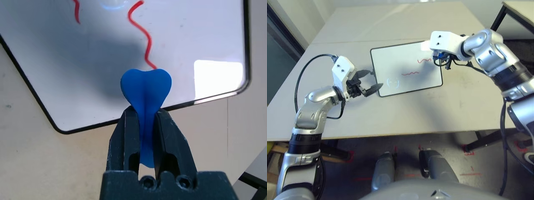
The blue eraser seen at 146,89 lies at roughly ten centimetres from the camera.
The photo places point 197,181 at a depth of six centimetres.
Comparing point 150,81 with point 175,85, the nearer to the camera is point 150,81.
The direct distance between the blue eraser seen at 146,89 and point 151,74 works out to one centimetre.
